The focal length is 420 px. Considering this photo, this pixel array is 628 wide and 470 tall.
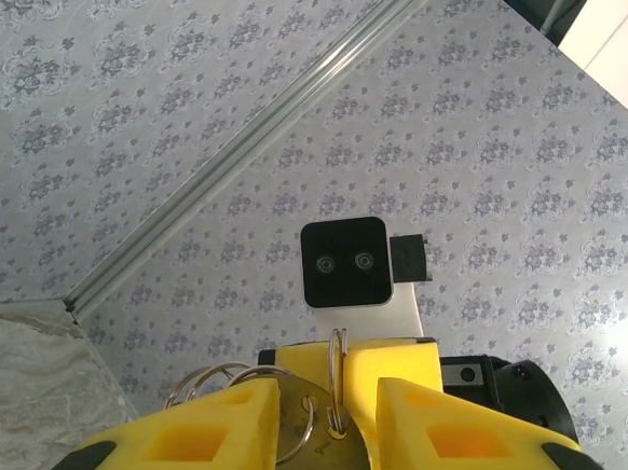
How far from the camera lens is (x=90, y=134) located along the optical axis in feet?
1.751

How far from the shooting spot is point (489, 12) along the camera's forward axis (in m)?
0.712

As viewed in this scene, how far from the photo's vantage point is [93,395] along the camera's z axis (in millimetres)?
676

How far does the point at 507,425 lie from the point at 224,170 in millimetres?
753

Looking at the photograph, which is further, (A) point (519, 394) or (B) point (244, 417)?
(A) point (519, 394)

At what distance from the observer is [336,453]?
0.316 feet

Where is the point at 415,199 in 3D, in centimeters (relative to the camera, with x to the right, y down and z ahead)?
(17.3, -5.9, 71.6)

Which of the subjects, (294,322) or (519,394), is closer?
(519,394)

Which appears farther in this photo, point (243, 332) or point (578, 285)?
point (243, 332)

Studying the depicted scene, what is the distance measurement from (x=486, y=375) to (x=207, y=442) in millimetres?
141

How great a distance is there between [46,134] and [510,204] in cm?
65.8

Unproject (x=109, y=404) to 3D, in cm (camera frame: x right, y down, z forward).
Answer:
(-33.5, 27.9, 68.9)

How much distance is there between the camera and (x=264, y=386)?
0.276 ft

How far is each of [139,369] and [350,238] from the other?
0.745 metres

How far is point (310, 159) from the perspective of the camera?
2.507 ft

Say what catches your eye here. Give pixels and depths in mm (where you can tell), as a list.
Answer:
- keyring [340, 362]
- round metal tag [322, 457]: 96 mm

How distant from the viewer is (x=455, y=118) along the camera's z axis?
0.712 meters

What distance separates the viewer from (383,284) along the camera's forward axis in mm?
192
